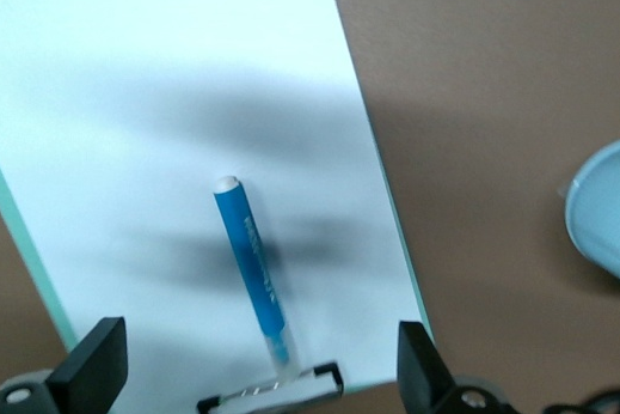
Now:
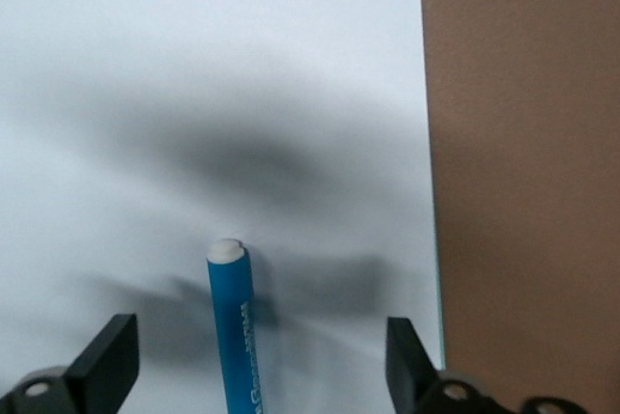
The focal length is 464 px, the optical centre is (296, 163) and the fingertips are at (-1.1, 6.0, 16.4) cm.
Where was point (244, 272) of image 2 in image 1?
[241, 196]
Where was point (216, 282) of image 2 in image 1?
[223, 207]
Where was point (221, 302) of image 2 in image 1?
[229, 221]
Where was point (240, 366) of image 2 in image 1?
[253, 266]
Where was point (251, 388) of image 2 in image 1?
[263, 280]
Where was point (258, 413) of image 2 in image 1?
[272, 298]
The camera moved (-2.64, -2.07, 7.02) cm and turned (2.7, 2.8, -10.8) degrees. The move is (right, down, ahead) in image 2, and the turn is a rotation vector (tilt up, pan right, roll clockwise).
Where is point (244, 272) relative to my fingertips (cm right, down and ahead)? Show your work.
Same point in image 1: (241, 196)
Lens distortion: small
Corrected for the turn = (241, 196) rotated by (-2.7, -2.8, 10.8) degrees = (210, 205)
Shift in y = 205 - 272 = -67 px
Pixels from centre = 205 - 163 = 42 px
Depth = (focal length * move down - pixels from centre * move ahead) / shift = (464 * (-2.07) - 42 * 7.02) / (-67) = (-960.48 - 294.84) / (-67) = -1255.32 / (-67) = 18.7 cm
Right of the camera = (x - centre x) * depth / focal length = (244 - 296) * 18.7 / 464 = -2.1 cm
Down from the camera = (y - centre y) * depth / focal length = (272 - 163) * 18.7 / 464 = 4.4 cm
From the fingertips = (right, down, depth) - fingertips = (-2.1, 4.4, 18.7) - (-1.1, 6.0, 16.4) = (-1.0, -1.6, 2.3) cm
Between the fingers? no
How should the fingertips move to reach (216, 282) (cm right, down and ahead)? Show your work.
Same point in image 1: (223, 207)
Lens distortion: small
Corrected for the turn = (223, 207) rotated by (-2.7, -2.8, 10.8) degrees = (190, 213)
Shift in y = 213 - 282 = -69 px
Pixels from centre = 213 - 163 = 50 px
Depth = (focal length * move down - pixels from centre * move ahead) / shift = (464 * (-2.07) - 50 * 7.02) / (-69) = (-960.48 - 351) / (-69) = -1311.48 / (-69) = 19.0 cm
Right of the camera = (x - centre x) * depth / focal length = (216 - 296) * 19.0 / 464 = -3.3 cm
Down from the camera = (y - centre y) * depth / focal length = (282 - 163) * 19.0 / 464 = 4.9 cm
From the fingertips = (right, down, depth) - fingertips = (-3.3, 4.9, 19.0) - (-1.1, 6.0, 16.4) = (-2.2, -1.1, 2.6) cm
Between the fingers? no
